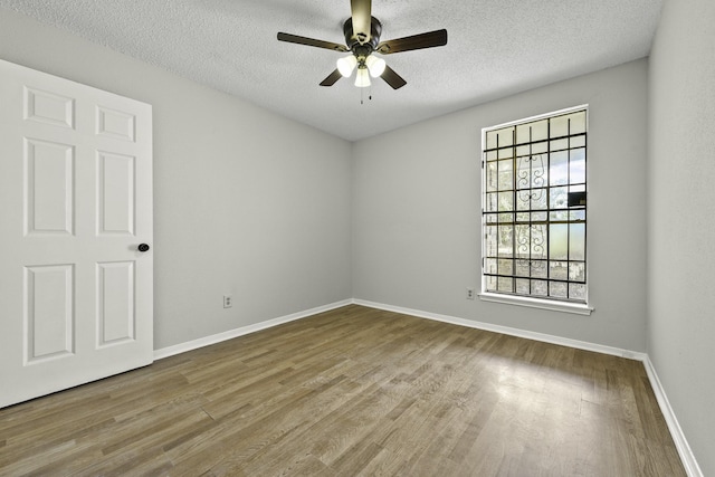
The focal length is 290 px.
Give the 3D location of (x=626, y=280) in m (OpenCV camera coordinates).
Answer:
(2.44, 0.39, 2.59)

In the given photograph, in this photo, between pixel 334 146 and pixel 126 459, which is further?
pixel 334 146

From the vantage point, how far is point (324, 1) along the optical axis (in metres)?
1.89

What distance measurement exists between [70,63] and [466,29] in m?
3.03

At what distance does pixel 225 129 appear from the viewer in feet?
10.2

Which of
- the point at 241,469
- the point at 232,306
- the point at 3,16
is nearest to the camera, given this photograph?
the point at 241,469

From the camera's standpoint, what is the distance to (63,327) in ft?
6.79

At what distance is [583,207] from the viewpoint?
9.28 feet

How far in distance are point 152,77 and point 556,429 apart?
4.08 metres

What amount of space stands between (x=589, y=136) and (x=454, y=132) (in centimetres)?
139

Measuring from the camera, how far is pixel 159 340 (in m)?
2.62

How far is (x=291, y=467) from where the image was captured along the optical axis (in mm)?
1380

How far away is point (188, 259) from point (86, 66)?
68.5 inches

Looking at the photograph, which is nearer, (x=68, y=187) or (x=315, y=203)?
(x=68, y=187)

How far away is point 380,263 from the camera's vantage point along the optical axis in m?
4.41

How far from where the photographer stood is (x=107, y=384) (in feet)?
7.06

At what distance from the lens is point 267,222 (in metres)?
3.56

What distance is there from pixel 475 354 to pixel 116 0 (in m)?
3.88

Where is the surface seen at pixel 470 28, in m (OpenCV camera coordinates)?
(0.85, -1.57, 2.14)

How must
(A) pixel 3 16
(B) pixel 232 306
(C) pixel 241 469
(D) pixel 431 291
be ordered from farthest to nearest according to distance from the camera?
1. (D) pixel 431 291
2. (B) pixel 232 306
3. (A) pixel 3 16
4. (C) pixel 241 469

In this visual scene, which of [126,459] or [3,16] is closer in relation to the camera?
[126,459]

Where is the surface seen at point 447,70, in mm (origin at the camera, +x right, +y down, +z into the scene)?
(850, -1584, 2697)

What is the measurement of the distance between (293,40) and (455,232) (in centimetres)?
272
